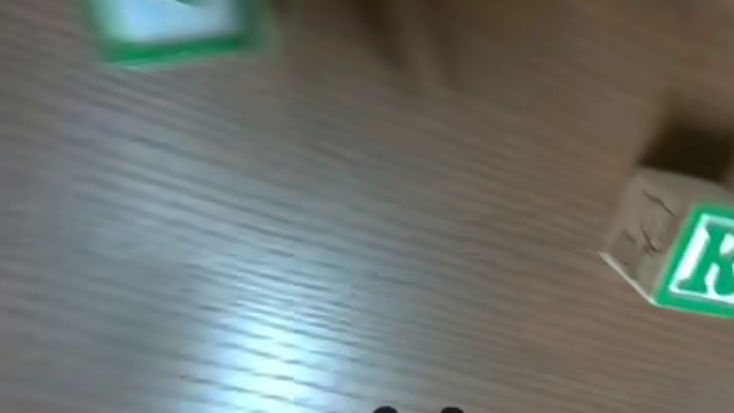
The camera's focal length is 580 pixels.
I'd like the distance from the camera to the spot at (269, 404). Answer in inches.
Approx. 7.1 in.
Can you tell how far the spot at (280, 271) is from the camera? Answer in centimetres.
Approx. 16.5 cm.
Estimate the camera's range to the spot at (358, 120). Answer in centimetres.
Approx. 15.2 cm.
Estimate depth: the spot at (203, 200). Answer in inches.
Approx. 6.1 in.
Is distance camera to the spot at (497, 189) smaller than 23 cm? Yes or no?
Yes.
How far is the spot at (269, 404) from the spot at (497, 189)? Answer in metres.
Approx. 0.097 m.
